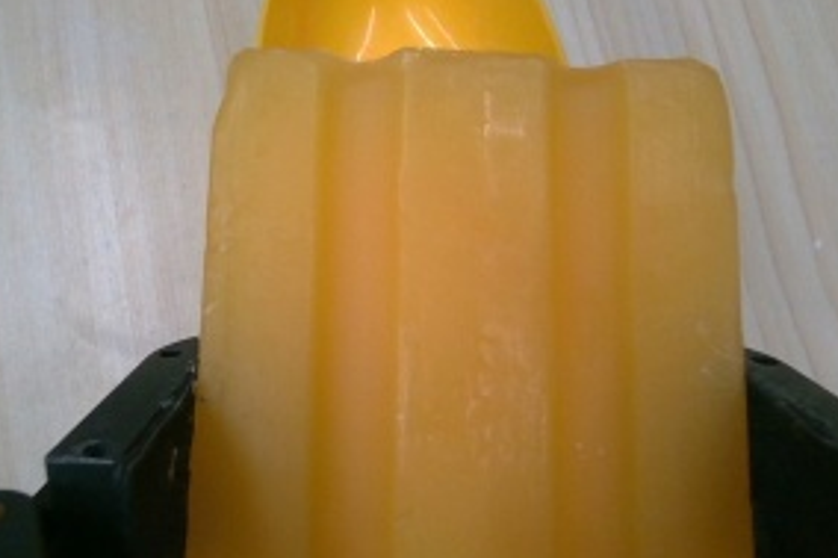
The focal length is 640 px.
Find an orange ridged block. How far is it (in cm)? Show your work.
Position in the image: (467, 497)
Opposite edges: (202, 364), (742, 364)
Size in the image = 742 - 202 = 540 px
Actual size ≈ 6.7 cm
Depth = focal length × actual size / size in the image = 640 × 6.7 / 540 = 7.9 cm
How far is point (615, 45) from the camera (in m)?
0.217
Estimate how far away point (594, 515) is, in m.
0.076
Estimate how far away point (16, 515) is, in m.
0.062
